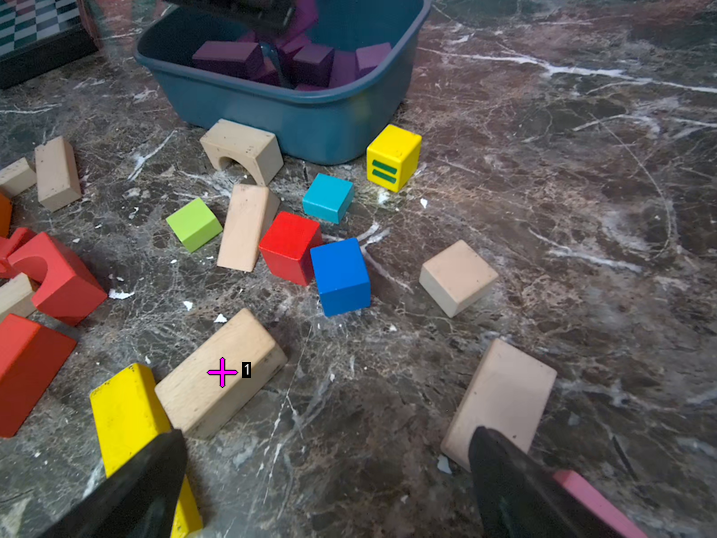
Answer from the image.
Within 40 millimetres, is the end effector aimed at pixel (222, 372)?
no
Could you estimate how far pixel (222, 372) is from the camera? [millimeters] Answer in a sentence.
Pixel (222, 372) sits about 152 millimetres away.
